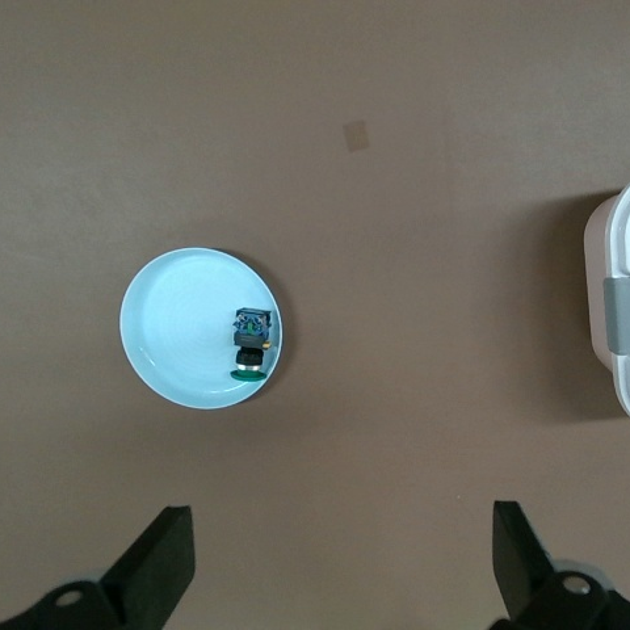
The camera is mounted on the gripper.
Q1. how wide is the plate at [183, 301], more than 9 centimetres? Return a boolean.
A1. true

